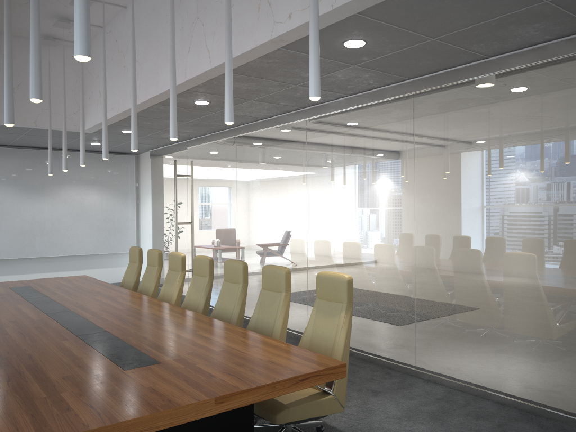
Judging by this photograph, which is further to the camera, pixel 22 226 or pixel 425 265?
pixel 22 226

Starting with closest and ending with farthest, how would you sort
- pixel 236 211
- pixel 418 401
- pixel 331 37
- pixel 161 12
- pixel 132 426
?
pixel 132 426 < pixel 331 37 < pixel 418 401 < pixel 161 12 < pixel 236 211

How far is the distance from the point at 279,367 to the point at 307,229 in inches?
163

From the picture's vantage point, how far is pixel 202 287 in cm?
628

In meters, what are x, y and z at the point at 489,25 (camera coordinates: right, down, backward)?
(1.68, -1.59, -4.17)

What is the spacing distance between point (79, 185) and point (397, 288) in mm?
8811

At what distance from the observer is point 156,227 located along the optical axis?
12.0 meters

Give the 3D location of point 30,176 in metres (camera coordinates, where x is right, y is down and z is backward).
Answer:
(-5.86, -0.90, -11.34)

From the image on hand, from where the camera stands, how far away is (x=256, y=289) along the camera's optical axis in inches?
338

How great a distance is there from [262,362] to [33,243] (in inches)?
381

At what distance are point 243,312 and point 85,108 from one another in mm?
5641

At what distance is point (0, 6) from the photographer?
7.27 metres

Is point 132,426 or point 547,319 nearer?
point 132,426

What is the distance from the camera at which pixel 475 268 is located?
5255mm

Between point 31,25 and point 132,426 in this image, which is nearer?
point 132,426

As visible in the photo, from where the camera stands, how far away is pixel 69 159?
38.9 ft

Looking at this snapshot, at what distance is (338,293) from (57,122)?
680cm

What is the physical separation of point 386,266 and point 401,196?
0.90 metres

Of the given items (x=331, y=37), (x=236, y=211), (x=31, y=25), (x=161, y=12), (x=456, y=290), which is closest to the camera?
(x=31, y=25)

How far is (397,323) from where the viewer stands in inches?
240

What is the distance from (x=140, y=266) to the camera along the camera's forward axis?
8.16 metres

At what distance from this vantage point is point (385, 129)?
20.4ft

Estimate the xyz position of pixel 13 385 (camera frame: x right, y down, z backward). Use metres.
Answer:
(-1.70, 1.05, -3.09)
